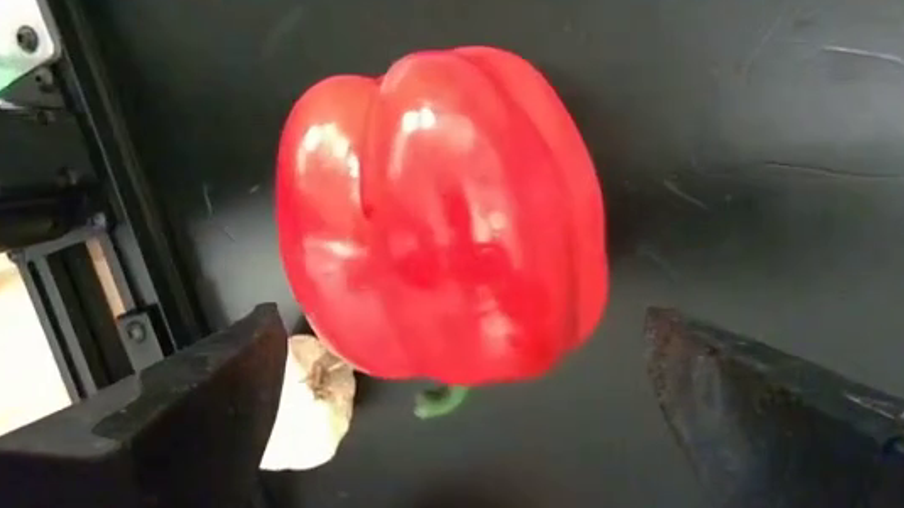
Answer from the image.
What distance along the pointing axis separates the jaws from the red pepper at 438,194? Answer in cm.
0.6
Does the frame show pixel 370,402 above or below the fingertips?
below
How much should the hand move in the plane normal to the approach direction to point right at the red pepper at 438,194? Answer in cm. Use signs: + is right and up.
-0.6, 2.6
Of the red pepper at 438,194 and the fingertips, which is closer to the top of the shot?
the red pepper at 438,194
